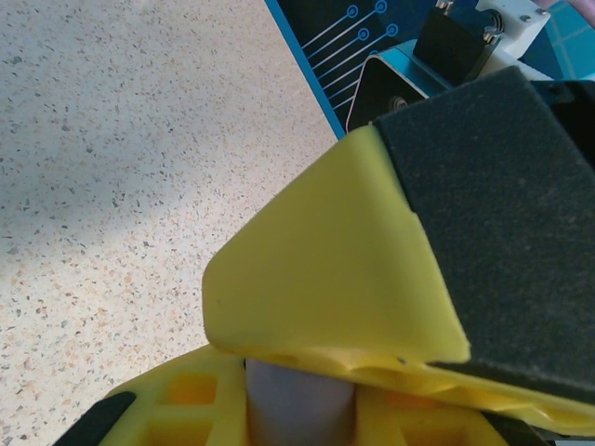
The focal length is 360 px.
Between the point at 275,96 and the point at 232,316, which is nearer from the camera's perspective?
the point at 232,316

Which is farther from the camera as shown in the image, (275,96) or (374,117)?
(275,96)

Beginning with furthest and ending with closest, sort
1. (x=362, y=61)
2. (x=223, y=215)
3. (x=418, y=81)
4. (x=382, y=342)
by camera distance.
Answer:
(x=362, y=61), (x=223, y=215), (x=418, y=81), (x=382, y=342)

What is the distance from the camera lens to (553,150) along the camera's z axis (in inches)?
2.03

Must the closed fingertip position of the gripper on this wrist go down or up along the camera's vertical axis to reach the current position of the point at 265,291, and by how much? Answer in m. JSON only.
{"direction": "up", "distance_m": 0.024}

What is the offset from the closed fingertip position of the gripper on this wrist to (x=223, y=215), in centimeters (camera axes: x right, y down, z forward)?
(-6.3, -4.0, 20.9)

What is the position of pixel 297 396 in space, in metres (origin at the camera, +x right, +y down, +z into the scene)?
(0.000, 0.029, 0.060)

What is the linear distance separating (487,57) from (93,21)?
0.272 meters

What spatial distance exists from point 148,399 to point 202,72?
0.336 m

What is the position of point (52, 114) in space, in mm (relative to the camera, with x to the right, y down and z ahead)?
(-146, -64, 214)

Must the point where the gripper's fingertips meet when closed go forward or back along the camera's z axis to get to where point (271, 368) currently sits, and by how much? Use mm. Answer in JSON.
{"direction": "back", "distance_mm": 32}

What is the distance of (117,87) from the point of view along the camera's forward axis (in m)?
0.258

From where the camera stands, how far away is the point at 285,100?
18.35 inches

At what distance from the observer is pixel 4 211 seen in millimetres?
178

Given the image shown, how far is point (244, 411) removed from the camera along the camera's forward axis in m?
0.066

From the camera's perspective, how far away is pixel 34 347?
0.169 metres

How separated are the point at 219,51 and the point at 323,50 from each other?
0.842ft

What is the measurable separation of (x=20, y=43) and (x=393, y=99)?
0.734 feet

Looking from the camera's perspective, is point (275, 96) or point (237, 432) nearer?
point (237, 432)

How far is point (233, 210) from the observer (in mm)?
314

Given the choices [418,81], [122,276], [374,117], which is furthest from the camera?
[122,276]

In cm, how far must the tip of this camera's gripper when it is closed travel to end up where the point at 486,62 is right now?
10.9

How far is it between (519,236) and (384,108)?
106 mm

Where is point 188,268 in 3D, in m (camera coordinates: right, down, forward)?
(-0.077, 0.033, 0.255)

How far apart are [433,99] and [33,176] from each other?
0.703 ft

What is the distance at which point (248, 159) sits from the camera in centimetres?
35.7

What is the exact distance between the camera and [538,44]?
1.546ft
